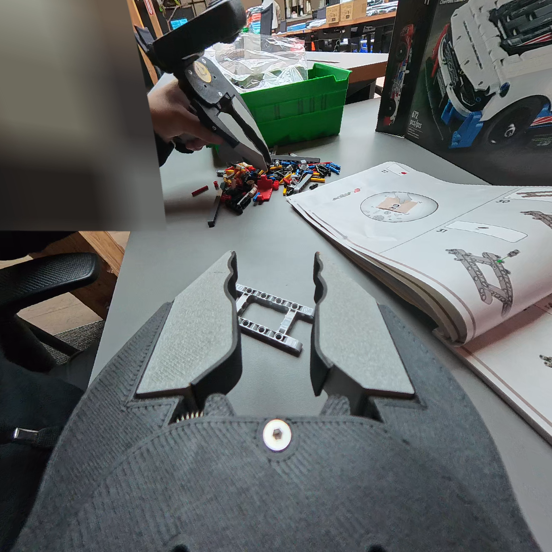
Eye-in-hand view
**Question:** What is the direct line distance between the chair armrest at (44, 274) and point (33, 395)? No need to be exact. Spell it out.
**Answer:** one hundred seventy-three millimetres

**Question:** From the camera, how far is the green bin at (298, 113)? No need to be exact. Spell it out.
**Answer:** four hundred fifty-four millimetres

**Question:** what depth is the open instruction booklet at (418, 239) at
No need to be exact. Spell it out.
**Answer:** two hundred eighteen millimetres

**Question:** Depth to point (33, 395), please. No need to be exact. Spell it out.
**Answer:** two hundred twenty-two millimetres

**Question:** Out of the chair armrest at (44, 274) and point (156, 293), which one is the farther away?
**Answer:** the chair armrest at (44, 274)

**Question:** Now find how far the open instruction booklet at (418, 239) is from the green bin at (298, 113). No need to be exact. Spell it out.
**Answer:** three hundred seventy-nine millimetres

